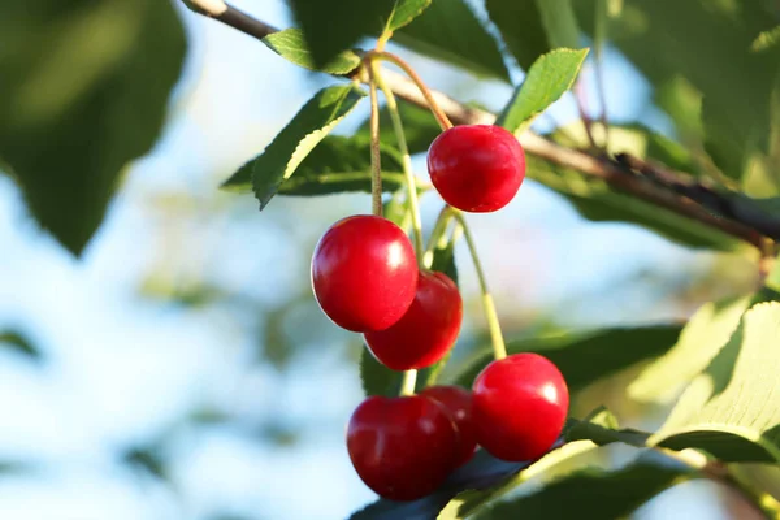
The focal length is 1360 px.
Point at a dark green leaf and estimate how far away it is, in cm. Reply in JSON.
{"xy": [586, 351], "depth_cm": 29.6}
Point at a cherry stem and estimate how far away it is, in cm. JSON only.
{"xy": [406, 165], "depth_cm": 23.6}
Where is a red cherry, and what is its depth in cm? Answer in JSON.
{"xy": [364, 273], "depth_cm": 21.9}
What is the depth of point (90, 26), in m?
0.155
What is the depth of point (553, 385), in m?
0.237
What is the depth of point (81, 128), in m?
0.159
